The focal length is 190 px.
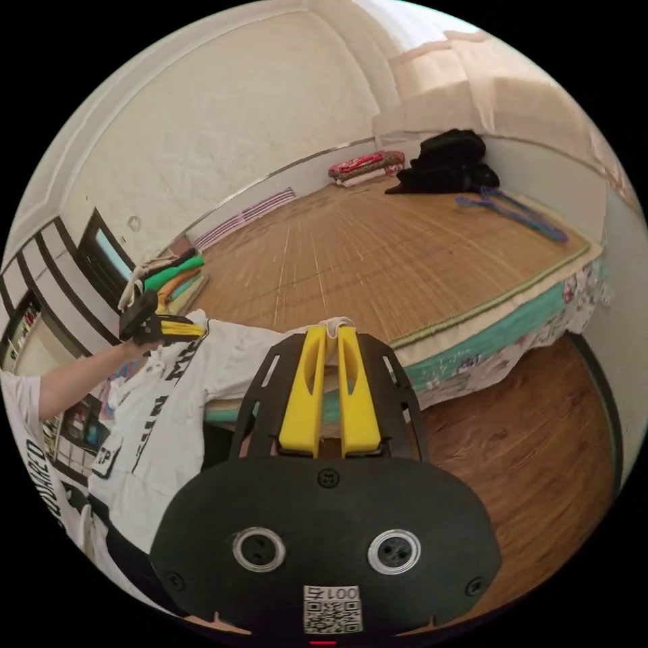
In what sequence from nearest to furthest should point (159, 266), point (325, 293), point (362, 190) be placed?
point (325, 293) < point (159, 266) < point (362, 190)

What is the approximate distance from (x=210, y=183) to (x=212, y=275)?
1477mm

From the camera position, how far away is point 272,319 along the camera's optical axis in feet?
1.336

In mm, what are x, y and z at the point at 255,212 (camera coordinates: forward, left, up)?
(1745, 752, 1261)

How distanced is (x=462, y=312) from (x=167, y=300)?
36.78 inches

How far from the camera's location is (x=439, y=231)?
0.403m

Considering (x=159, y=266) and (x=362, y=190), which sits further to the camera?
(x=362, y=190)

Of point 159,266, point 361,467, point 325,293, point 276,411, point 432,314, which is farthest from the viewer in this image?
point 159,266

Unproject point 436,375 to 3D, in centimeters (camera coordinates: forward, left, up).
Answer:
(25.0, -16.8, -6.9)

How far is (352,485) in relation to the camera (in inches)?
1.64

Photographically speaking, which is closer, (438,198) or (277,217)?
(438,198)

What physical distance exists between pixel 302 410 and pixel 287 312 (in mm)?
352

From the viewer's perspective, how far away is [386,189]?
0.858 m

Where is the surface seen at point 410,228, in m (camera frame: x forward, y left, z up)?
(0.466, -0.247, 0.290)

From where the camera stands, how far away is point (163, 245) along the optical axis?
1758mm

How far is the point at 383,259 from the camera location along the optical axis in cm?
41.0

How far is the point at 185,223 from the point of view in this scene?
1686 mm

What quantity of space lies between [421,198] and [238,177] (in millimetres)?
1892

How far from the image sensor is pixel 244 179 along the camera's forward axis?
1.512 m

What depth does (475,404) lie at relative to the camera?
56.3 cm

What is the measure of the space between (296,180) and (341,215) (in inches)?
54.36

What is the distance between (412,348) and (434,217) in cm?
47.6

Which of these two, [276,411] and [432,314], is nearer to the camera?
[276,411]
